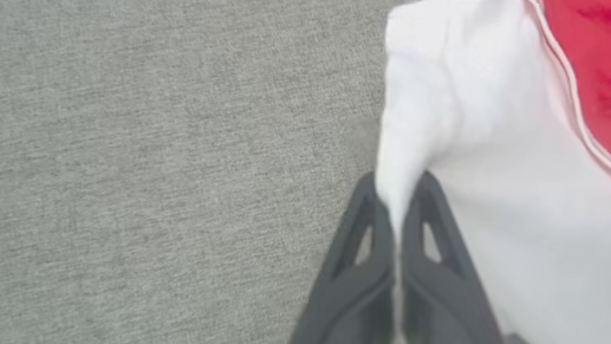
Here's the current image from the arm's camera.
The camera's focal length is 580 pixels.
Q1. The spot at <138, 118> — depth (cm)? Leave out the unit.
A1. 23.6

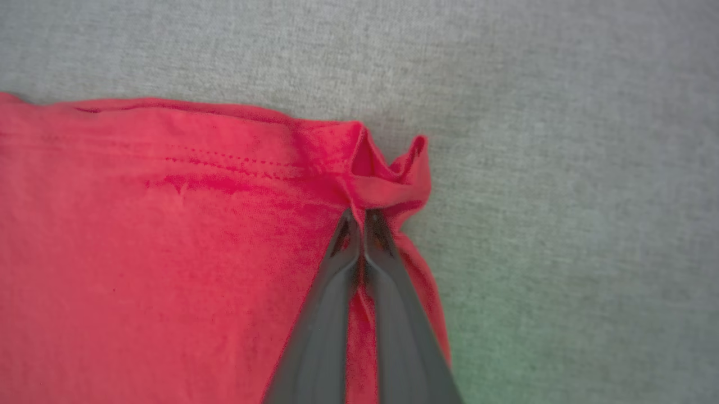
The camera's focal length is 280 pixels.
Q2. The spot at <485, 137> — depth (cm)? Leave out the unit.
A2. 10.3

